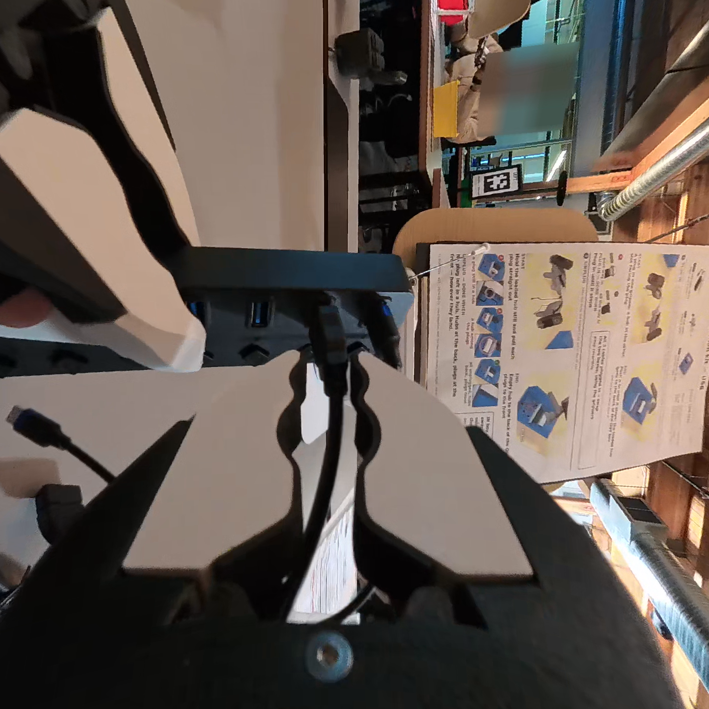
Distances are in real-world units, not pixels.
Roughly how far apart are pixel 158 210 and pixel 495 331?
40.0 centimetres

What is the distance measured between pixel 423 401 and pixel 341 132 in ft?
2.094

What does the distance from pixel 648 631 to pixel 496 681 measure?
0.027 metres

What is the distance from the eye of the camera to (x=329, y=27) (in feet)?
1.888

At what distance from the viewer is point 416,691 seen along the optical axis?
1.79 inches

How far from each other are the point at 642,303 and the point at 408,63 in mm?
1735

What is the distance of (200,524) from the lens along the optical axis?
68 millimetres

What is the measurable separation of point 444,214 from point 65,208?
1.351 ft

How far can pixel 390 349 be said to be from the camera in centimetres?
14.3

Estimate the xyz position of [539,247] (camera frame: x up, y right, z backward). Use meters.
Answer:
(0.114, 0.200, -0.460)

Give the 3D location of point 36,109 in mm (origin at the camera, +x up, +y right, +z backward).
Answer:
(46, -61, -76)

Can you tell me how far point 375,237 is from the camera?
3321 millimetres

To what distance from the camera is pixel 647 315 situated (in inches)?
20.41

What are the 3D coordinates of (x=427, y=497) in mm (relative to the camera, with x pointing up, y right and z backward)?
(-28, 14, -77)

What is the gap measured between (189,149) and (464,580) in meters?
0.333

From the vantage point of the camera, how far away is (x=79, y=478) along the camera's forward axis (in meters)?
0.210

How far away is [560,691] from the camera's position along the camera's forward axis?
4.7cm

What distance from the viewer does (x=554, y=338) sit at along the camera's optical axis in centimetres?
47.8
